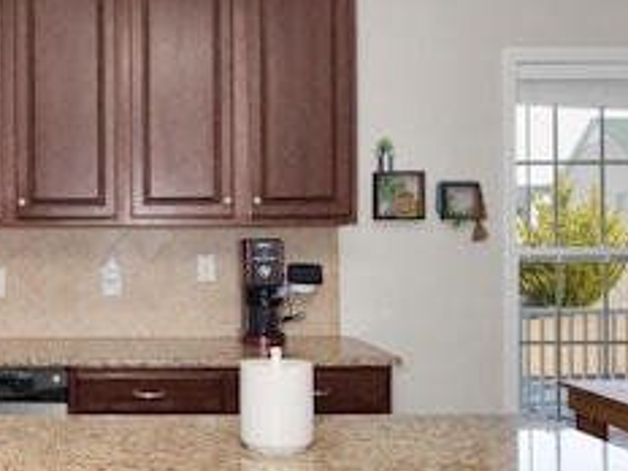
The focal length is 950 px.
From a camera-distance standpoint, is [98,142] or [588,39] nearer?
[98,142]

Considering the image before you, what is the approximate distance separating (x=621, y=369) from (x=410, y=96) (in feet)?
5.03

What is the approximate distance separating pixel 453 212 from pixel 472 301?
39 cm

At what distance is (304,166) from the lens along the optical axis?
3751 millimetres

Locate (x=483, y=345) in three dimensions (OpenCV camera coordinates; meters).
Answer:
(0.69, 0.47, 4.23)

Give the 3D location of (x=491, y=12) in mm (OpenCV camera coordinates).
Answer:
(721, -944, 4245)

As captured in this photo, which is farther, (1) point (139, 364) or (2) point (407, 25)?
(2) point (407, 25)

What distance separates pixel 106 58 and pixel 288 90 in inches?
28.2

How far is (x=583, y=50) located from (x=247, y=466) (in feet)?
10.5

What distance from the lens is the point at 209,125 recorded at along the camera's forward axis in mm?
3686

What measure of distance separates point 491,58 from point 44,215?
79.3 inches

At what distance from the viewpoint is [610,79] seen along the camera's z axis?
4.38m

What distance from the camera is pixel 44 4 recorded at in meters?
3.57

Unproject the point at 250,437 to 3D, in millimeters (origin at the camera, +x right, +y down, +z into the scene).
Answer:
(-117, 359, 1690)

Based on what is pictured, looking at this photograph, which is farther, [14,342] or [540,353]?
[540,353]

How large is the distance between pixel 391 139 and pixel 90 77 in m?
1.32

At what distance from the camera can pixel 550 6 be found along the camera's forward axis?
14.1ft

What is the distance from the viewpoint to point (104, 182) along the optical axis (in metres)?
3.61

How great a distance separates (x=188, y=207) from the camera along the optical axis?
12.0ft

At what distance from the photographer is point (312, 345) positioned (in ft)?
12.7

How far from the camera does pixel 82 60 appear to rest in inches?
141
